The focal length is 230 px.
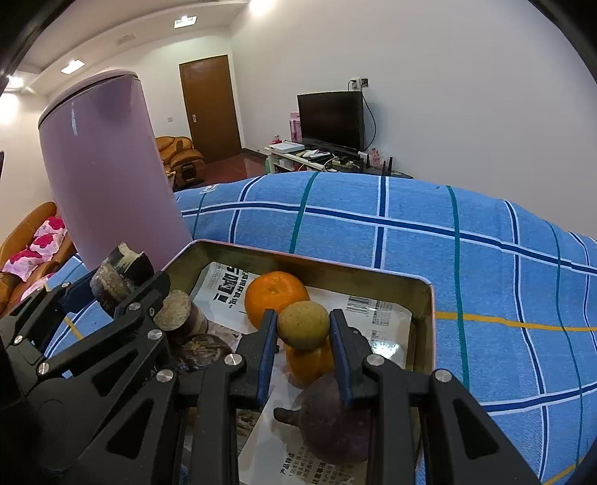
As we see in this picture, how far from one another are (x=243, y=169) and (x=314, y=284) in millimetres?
3388

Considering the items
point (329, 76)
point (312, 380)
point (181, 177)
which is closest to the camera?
point (312, 380)

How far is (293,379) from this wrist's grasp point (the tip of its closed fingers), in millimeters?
44

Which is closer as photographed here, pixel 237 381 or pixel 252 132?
pixel 237 381

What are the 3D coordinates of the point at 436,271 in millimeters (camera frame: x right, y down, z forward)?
(120, 13, 178)

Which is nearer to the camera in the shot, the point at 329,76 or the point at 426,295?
the point at 426,295

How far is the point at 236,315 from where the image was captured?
0.180 meters

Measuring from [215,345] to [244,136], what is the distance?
4.230 meters

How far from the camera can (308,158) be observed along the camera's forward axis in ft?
5.526

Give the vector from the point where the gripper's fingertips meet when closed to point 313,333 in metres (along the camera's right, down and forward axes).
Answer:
(0.005, 0.000, -0.023)

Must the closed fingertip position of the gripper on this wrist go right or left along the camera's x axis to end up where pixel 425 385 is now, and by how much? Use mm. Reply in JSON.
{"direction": "right", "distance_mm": 43}

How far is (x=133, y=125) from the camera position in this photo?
0.134 meters

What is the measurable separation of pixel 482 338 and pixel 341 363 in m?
0.143

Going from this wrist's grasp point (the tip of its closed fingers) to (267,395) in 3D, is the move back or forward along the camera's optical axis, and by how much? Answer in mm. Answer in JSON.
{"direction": "back", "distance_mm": 59}

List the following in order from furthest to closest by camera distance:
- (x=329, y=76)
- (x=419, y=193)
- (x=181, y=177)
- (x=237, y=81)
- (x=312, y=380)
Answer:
(x=237, y=81), (x=181, y=177), (x=329, y=76), (x=419, y=193), (x=312, y=380)

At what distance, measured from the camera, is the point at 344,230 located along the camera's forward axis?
209 millimetres

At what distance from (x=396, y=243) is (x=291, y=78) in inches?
98.22

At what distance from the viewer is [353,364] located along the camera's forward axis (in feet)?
0.252

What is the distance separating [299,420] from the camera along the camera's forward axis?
9.1 cm

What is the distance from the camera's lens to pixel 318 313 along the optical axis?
0.111 meters

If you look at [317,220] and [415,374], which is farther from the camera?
[317,220]

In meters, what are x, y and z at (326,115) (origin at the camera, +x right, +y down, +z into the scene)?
(0.196, -1.108, 1.538)

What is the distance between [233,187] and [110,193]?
15.8cm

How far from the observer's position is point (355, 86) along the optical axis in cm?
128.6

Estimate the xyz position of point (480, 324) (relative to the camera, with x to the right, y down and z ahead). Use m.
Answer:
(0.150, 0.056, 0.142)

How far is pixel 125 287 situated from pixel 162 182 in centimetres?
12.8

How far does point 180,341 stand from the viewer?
0.136 m
